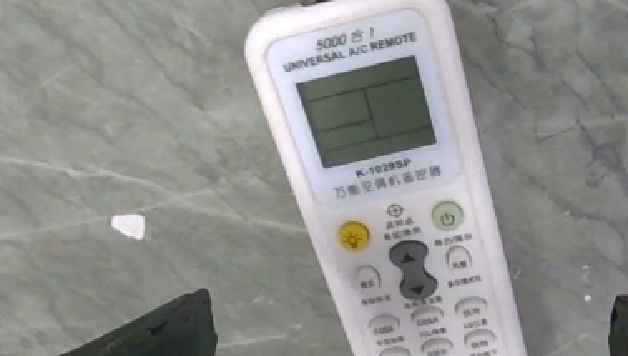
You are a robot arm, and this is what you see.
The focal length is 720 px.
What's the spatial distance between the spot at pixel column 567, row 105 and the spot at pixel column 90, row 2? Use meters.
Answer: ~0.126 m
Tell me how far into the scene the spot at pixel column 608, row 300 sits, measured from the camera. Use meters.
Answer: ~0.214 m
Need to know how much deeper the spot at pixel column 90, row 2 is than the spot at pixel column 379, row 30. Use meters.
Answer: ~0.030 m
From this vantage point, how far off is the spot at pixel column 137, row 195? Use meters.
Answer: ~0.219 m
